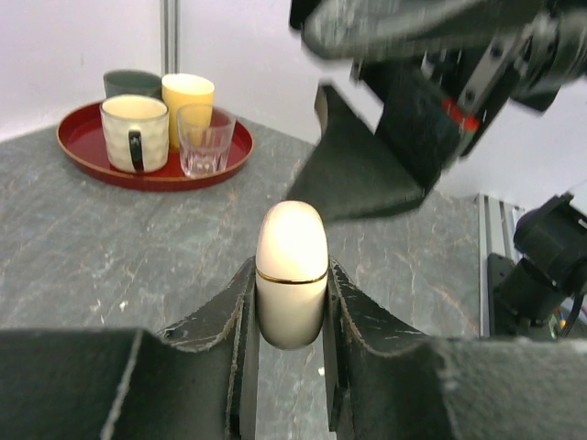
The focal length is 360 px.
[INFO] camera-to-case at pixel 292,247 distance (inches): 4.1
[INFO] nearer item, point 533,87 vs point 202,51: point 533,87
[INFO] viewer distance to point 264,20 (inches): 27.2
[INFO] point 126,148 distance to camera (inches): 19.1
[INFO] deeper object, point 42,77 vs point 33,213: point 42,77
